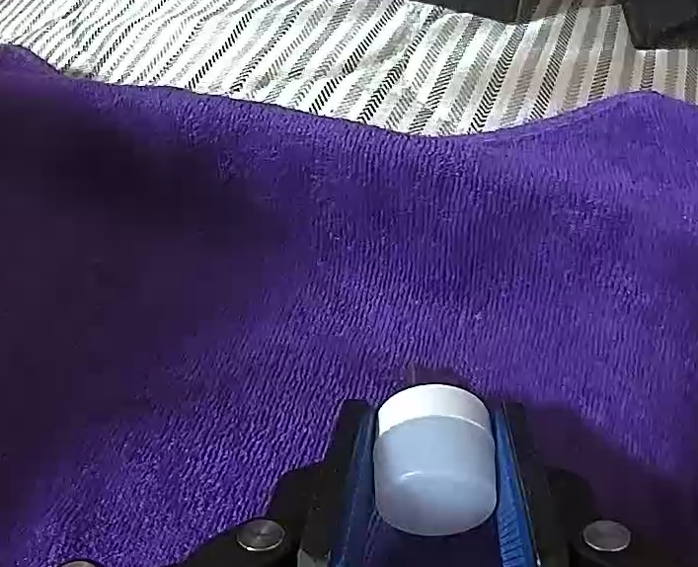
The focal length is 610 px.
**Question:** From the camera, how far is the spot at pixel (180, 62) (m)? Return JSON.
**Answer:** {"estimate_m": 0.204}

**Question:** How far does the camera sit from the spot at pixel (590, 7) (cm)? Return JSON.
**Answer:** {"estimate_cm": 20.1}

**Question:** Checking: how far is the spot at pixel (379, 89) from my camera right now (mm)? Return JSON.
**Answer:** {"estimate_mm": 189}

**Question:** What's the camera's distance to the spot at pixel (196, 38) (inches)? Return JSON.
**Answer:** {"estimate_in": 8.2}

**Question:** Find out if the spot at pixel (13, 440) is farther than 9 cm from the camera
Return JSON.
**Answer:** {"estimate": true}

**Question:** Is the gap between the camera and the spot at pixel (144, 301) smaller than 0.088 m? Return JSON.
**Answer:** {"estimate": false}

